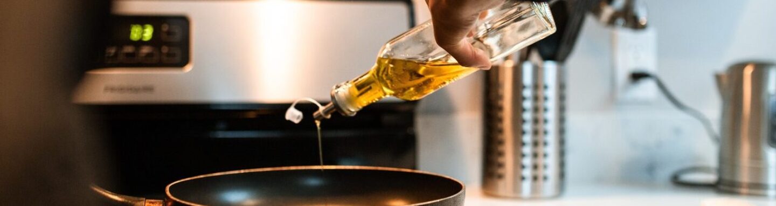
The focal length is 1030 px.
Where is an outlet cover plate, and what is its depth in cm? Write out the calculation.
Location: (634, 61)
Edge pixels: (634, 30), (634, 103)
Apparent size = 103 − 30 = 73 px
Real size ≈ 11.6 cm
Depth = focal length × real size / apparent size = 1030 × 11.6 / 73 = 163.7 cm
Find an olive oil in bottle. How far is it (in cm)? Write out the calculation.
Location: (404, 80)
Edge pixels: (348, 91), (477, 69)
Apparent size = √((477 − 348)² + (91 − 69)²) = 131 px
Real size ≈ 13.5 cm
Depth = focal length × real size / apparent size = 1030 × 13.5 / 131 = 106.1 cm
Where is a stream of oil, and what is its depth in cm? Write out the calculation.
Location: (320, 145)
Edge pixels: (317, 119), (322, 171)
Apparent size = √((322 − 317)² + (171 − 119)²) = 52 px
Real size ≈ 5.5 cm
Depth = focal length × real size / apparent size = 1030 × 5.5 / 52 = 108.9 cm
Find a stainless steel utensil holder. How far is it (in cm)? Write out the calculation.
Location: (525, 130)
Edge pixels: (521, 197), (526, 61)
Apparent size = √((526 − 521)² + (197 − 61)²) = 136 px
Real size ≈ 18.4 cm
Depth = focal length × real size / apparent size = 1030 × 18.4 / 136 = 139.4 cm
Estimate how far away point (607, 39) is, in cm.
163.1
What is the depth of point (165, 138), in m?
1.294
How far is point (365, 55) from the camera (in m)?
1.330
